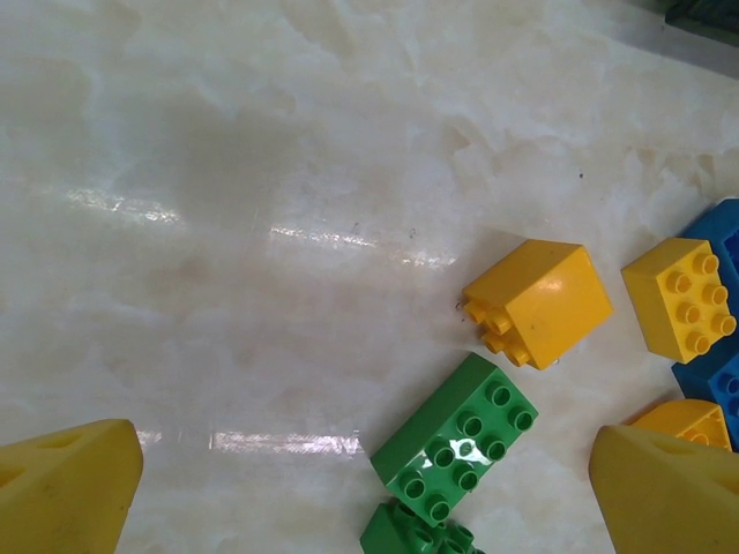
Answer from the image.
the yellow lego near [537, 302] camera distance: 16 cm
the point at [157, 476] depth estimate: 17 cm
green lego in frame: yes
